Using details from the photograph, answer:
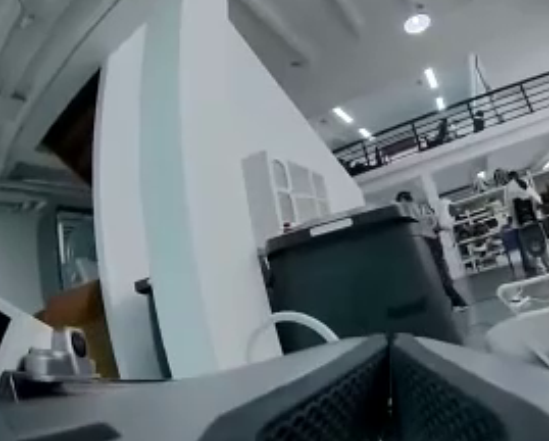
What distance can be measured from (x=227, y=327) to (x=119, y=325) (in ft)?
3.158

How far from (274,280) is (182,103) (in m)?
0.578

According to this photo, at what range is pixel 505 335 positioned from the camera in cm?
84.3

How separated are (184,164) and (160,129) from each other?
6.67 inches

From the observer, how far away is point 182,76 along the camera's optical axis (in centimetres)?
89.9

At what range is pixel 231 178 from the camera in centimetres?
97.9

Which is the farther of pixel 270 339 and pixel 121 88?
pixel 121 88

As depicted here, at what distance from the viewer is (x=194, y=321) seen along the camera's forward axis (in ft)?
2.582

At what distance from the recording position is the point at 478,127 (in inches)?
189.76

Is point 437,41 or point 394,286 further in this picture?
point 437,41

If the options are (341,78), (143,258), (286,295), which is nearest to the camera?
(286,295)

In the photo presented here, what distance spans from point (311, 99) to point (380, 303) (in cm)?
663.8

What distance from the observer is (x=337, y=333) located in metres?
0.884

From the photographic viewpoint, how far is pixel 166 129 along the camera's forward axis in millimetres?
898

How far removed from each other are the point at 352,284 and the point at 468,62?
20.789ft

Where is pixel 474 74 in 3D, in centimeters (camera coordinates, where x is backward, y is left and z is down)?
(-496.9, -390.3, -304.8)

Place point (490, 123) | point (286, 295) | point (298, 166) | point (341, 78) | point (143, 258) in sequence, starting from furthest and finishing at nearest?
point (341, 78) → point (490, 123) → point (298, 166) → point (143, 258) → point (286, 295)

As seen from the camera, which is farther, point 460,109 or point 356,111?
point 356,111

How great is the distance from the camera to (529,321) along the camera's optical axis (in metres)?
0.673

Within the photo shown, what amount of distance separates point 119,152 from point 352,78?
5703mm

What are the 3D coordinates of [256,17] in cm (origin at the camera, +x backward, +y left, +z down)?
(-542.2, 58.3, -379.3)

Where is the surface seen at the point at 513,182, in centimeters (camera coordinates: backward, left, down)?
(-286.0, -274.3, -41.4)

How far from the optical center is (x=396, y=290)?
33.03 inches
